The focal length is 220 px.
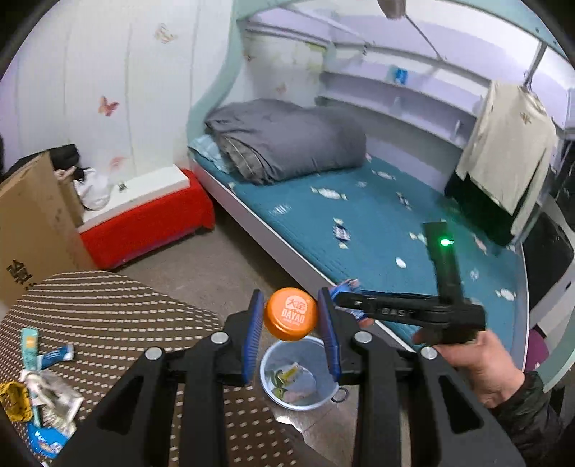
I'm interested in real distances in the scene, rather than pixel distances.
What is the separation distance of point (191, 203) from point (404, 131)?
4.898ft

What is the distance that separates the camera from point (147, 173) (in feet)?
3.695

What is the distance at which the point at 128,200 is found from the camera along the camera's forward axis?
906 millimetres

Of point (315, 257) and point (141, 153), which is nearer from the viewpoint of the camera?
point (315, 257)

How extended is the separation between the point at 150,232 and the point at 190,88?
89.0 cm

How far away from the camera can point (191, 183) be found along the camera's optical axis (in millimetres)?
1136

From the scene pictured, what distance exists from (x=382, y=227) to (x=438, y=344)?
29.98 inches

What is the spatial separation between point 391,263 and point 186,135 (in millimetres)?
1349

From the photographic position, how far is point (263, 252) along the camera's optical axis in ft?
4.230

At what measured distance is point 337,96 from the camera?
59.47 inches

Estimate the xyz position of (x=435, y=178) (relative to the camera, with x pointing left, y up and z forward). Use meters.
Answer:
(-1.028, 0.434, 1.266)

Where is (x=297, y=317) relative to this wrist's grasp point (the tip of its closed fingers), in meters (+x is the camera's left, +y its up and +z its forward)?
(-0.004, -0.005, -0.022)

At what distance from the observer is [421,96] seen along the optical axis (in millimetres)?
1031

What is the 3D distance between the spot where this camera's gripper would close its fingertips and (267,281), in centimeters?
102.6

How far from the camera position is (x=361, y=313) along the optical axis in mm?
209

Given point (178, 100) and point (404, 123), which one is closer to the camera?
point (178, 100)

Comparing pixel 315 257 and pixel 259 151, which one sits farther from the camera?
pixel 259 151

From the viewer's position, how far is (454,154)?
3.508 ft

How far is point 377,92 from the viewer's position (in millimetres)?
1255

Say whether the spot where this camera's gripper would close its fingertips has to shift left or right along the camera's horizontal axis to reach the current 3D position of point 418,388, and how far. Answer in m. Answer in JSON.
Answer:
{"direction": "right", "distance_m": 0.042}

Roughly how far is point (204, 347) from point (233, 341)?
12mm

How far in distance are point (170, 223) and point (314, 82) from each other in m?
1.576

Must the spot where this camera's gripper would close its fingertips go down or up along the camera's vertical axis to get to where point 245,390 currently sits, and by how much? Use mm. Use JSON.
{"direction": "down", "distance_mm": 105}

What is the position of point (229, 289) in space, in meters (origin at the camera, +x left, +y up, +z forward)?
(0.301, -0.247, 1.072)

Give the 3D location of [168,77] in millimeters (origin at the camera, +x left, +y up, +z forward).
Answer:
(690, 937, 870)

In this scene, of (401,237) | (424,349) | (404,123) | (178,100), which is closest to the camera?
(424,349)

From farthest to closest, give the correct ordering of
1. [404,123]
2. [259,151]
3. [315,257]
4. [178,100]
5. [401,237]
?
[404,123] > [178,100] > [259,151] > [401,237] > [315,257]
